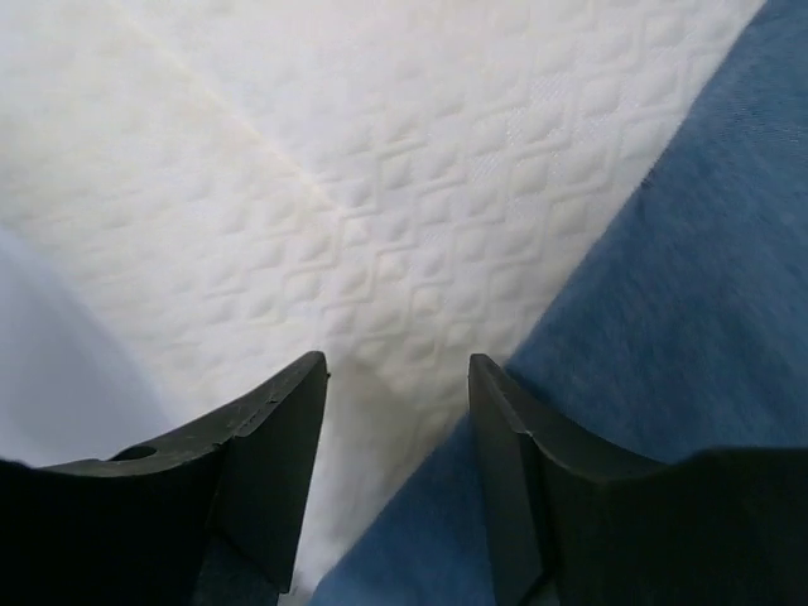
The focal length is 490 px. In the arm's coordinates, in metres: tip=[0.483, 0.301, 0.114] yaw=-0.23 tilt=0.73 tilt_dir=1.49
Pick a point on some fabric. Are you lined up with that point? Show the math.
Fabric: at (672, 341)
Where the gripper would land, going straight down: (396, 358)
Gap right in the image ≈ 0.080 m
Gap up in the image ≈ 0.010 m
Image right, in the arm's axes = (cos(yaw), sin(yaw)) = (cos(-0.23), sin(-0.23)) = (0.974, -0.228)
Image up, in the arm's axes = (-sin(yaw), cos(yaw)) = (0.228, 0.974)
Move = gap right · image right + gap up · image up = 0.080 · (0.974, -0.228) + 0.010 · (0.228, 0.974) = (0.080, -0.009) m
New position = tip + move = (0.483, 0.301) + (0.080, -0.009) = (0.563, 0.292) m
Length of the move = √(0.080² + (-0.009)²) = 0.081 m
Lined up (within 0.02 m)? 0.081 ≥ 0.02, so no
